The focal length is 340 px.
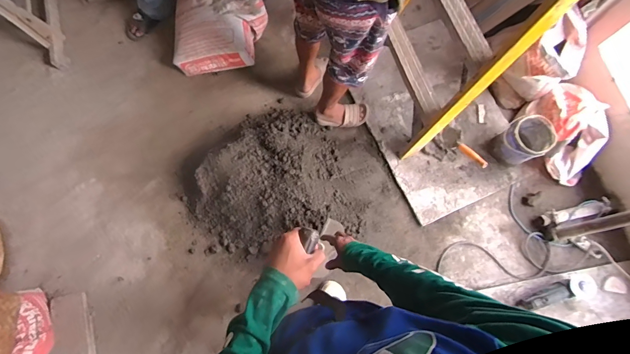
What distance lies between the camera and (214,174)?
140.2 centimetres

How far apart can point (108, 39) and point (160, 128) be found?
1.851 ft

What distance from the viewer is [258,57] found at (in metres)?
1.70

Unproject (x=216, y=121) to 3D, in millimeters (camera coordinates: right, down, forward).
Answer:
(-442, -250, 1521)

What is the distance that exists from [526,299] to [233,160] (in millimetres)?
1330

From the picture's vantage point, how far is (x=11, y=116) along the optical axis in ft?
5.05

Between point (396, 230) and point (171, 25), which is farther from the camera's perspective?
point (171, 25)

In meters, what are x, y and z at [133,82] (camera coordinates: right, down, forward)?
(-0.862, -0.451, 1.617)

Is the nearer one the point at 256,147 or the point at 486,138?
the point at 256,147

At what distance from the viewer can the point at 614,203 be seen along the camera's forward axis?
1.49 metres

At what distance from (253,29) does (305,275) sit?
4.628 ft

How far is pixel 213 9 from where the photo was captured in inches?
57.70

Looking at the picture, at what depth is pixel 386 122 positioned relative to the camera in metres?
1.61

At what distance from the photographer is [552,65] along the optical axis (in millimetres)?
1332

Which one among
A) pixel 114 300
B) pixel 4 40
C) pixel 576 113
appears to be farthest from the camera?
pixel 4 40

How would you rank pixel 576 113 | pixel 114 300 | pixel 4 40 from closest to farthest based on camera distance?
1. pixel 114 300
2. pixel 576 113
3. pixel 4 40

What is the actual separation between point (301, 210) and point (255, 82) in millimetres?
712

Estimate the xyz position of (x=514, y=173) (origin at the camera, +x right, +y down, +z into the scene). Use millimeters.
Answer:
(909, -17, 1553)

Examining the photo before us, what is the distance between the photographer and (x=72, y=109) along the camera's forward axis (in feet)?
5.18

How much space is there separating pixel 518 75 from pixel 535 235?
0.70m

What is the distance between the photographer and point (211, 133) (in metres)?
1.48

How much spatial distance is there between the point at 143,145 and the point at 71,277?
0.60m

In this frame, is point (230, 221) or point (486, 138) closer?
point (230, 221)
